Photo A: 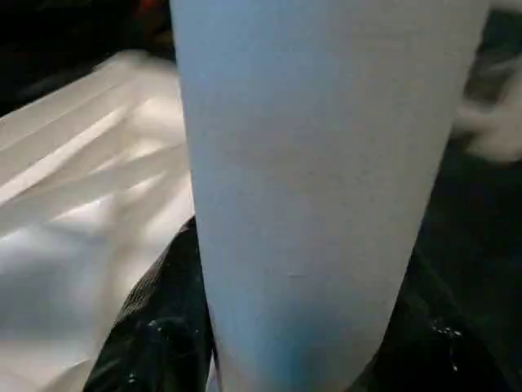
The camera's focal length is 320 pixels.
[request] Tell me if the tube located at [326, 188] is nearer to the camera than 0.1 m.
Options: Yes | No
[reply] Yes
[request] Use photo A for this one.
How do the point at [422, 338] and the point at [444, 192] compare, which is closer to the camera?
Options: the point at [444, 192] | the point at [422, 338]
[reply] the point at [422, 338]
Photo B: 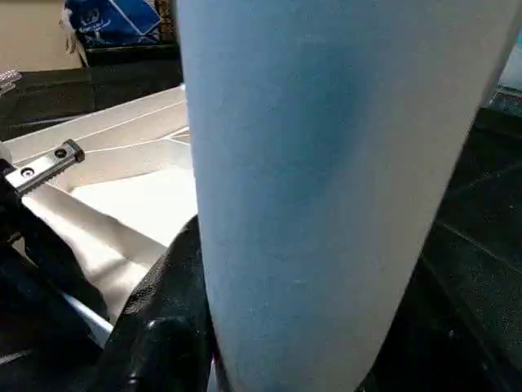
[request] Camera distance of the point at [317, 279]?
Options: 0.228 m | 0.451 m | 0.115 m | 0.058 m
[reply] 0.058 m
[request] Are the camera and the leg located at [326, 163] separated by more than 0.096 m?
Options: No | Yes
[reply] No
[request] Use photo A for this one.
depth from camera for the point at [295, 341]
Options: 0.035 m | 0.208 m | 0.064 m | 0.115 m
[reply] 0.064 m
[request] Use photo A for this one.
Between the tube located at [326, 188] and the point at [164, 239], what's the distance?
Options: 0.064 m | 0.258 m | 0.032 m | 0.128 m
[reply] 0.258 m
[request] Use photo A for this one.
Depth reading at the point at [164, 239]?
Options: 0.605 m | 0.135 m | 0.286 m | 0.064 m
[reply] 0.286 m
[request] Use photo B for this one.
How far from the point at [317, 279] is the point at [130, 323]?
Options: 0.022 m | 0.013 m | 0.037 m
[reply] 0.037 m
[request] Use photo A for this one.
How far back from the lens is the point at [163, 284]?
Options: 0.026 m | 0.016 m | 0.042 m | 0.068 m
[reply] 0.068 m
